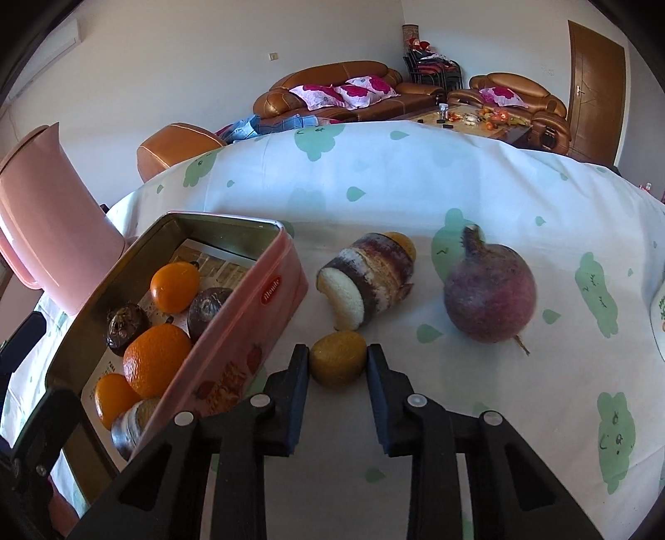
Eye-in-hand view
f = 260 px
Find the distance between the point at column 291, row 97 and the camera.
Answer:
It's roughly 1.829 m from the lens.
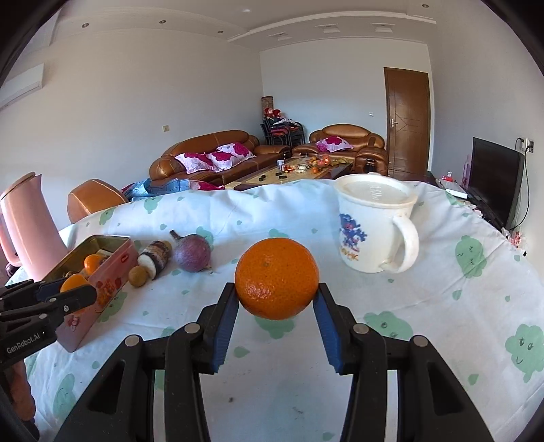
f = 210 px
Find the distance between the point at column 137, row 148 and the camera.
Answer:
It's roughly 2.100 m from the lens.
